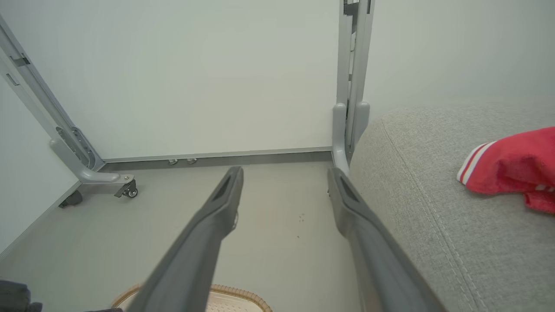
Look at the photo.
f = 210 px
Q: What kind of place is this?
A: It's an indoor space with a plain pale floor, closed off by white panels.
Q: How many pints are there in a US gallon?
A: There are eight pints in a US gallon.
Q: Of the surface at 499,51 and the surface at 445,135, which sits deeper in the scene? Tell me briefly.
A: Probably the surface at 499,51.
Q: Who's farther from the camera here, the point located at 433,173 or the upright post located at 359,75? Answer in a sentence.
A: The more distant is the upright post.
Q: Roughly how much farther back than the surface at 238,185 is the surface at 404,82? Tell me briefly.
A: Something like 493 millimetres.
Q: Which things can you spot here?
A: Gripper fingers, white panels, metal posts, caster wheels, red striped cloth, grey fabric surface, woven-looking rim
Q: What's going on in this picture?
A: A gripper's two grey fingers reach out over a pale floor, with wheeled white panels ahead and a red cloth item with white stripes resting on a grey fabric surface to the right.
